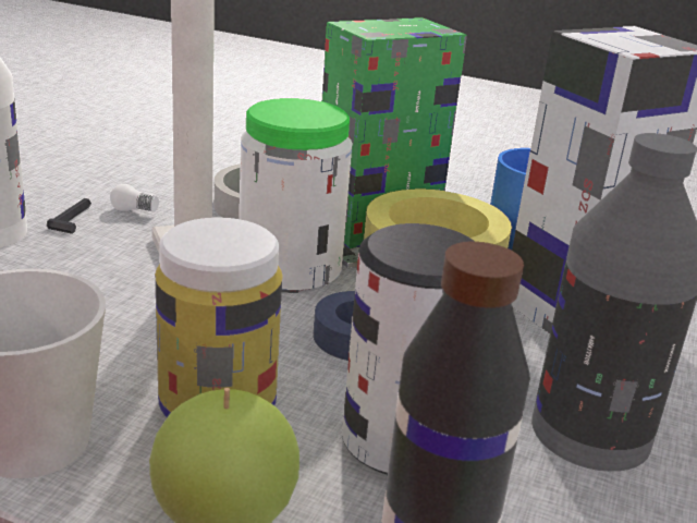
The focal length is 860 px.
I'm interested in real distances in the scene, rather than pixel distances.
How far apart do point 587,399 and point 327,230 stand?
0.226 meters

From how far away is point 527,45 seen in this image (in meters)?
1.164

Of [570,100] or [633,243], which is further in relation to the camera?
[570,100]

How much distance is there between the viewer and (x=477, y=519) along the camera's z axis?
36.0cm

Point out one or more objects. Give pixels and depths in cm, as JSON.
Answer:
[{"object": "bottle", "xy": [461, 396], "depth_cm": 33.1}, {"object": "hex key", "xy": [68, 216], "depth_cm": 69.8}, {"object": "jar", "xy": [217, 311], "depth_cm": 43.5}]

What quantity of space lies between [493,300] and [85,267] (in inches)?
15.76

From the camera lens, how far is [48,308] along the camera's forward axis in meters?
0.465

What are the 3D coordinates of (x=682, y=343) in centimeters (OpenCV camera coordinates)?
(17.6, 4.3, 45.5)

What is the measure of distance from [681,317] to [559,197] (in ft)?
0.504

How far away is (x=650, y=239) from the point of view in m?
0.423

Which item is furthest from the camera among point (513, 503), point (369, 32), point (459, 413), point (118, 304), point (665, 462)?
point (369, 32)

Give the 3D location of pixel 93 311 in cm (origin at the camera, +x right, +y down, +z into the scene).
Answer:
(-13.3, 2.6, 44.9)

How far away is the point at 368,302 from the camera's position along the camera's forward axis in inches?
16.64

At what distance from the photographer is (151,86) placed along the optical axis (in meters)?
1.053

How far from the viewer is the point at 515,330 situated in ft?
1.109

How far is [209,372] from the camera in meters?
0.452

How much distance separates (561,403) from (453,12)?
32.53 inches

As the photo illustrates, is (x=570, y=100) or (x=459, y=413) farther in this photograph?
(x=570, y=100)
